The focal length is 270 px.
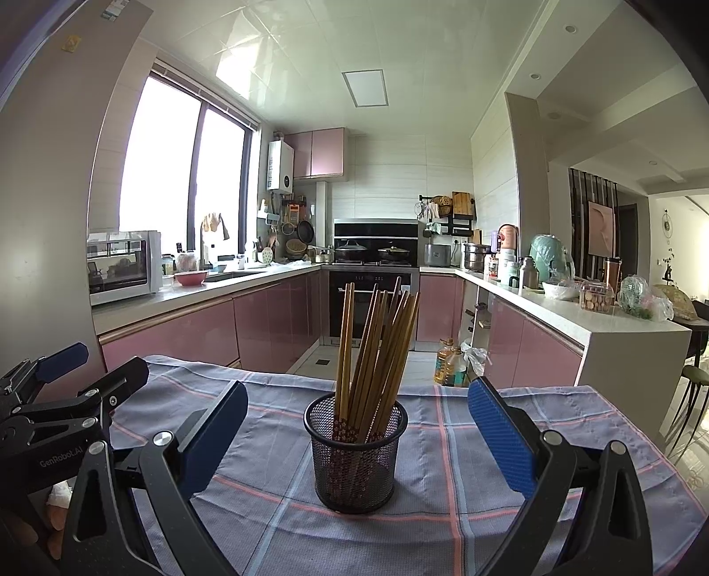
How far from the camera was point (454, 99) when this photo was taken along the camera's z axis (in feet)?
5.577

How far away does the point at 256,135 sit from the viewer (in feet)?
7.012

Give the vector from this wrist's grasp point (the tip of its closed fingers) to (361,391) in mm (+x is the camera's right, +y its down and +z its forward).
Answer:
(4, 44, 124)

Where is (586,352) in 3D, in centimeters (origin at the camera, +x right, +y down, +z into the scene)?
(54.8, 10.9, 46.7)

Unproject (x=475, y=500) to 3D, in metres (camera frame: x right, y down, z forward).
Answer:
(0.119, 0.193, 0.201)

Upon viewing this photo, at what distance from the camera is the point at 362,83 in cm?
159.2

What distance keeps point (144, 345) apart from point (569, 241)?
3.917 meters

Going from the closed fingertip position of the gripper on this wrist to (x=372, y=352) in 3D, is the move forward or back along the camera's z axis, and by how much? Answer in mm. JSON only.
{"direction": "forward", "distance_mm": 137}

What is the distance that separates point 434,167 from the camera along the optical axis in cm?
263.4

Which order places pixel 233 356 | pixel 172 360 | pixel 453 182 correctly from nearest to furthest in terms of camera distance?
pixel 172 360, pixel 233 356, pixel 453 182

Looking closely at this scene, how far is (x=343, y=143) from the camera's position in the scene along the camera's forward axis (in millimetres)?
2495

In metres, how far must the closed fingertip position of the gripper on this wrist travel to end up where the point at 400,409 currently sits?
0.125

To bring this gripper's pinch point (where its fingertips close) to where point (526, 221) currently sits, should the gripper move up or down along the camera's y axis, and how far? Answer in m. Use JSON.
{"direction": "up", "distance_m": 0.610}

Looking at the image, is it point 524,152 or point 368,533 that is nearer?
point 368,533

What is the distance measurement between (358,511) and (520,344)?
0.952 meters

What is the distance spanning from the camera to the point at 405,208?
2.786 m

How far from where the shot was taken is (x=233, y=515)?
0.183 metres

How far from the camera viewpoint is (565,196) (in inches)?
95.28

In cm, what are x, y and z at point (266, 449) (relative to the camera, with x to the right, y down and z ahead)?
(-11.0, 17.5, 28.9)

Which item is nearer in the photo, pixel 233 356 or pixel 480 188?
pixel 233 356

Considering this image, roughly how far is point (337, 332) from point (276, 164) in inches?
70.40

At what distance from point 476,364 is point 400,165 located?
226.0cm

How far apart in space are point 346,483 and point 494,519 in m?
0.148

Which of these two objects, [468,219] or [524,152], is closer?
[524,152]

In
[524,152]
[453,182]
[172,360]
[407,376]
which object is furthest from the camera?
[453,182]

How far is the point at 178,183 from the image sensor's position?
1431 millimetres

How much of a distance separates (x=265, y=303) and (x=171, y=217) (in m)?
0.906
